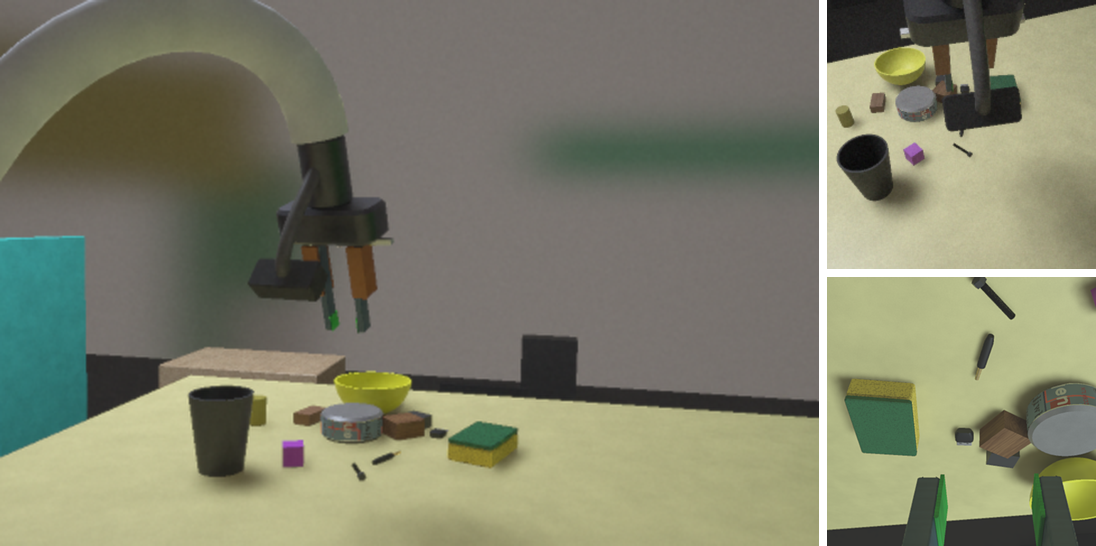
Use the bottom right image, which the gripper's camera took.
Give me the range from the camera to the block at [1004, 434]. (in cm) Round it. It's roughly 36 centimeters from the lens.
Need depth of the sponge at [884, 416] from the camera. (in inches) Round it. 13 inches or so.
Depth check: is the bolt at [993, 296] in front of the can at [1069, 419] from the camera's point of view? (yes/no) yes
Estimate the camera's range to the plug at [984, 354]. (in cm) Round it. Estimated at 30 centimeters.
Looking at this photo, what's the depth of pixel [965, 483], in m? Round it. About 0.50 meters from the camera.
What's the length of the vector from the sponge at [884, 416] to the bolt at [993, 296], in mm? Best guess: 158 millimeters.
